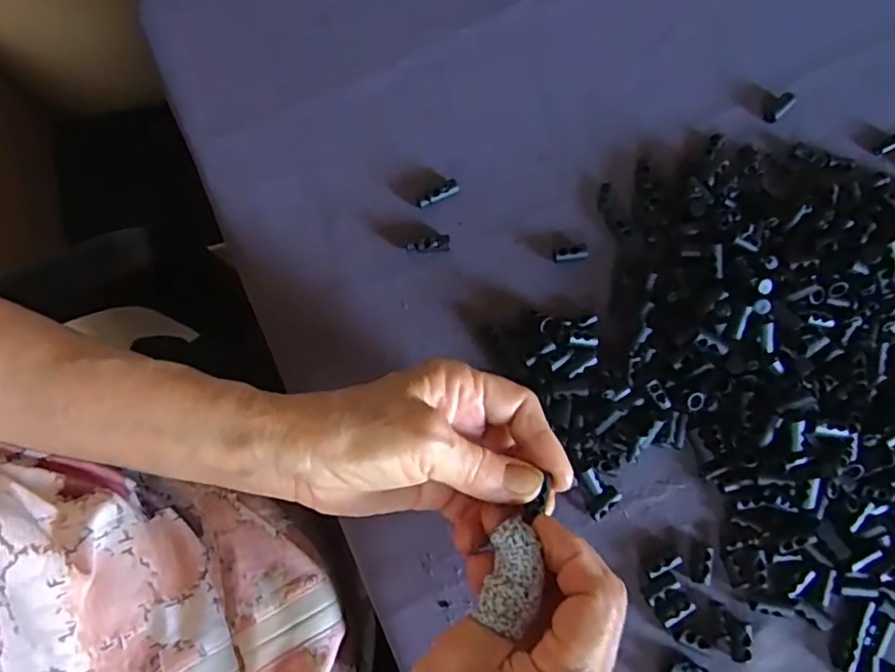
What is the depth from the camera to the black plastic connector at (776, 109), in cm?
36.6
